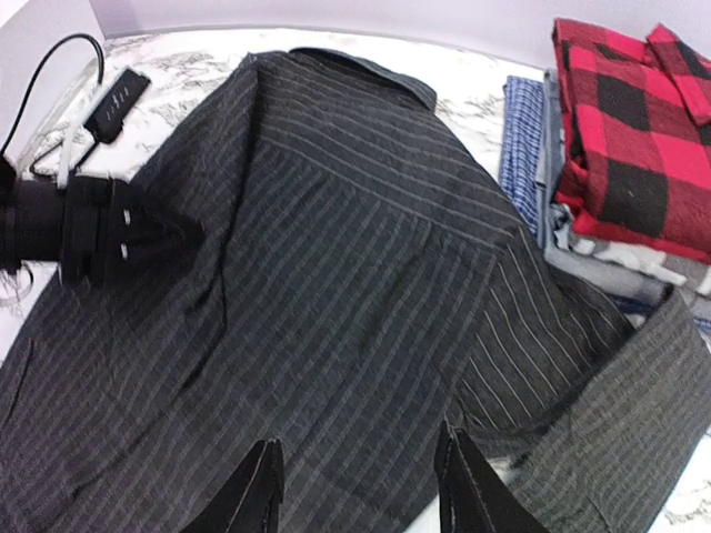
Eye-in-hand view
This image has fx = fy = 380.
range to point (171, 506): 20.3 centimetres
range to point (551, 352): 22.6 centimetres
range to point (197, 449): 21.8 centimetres
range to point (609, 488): 16.9 centimetres
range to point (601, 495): 16.8 centimetres
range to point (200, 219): 28.5 centimetres
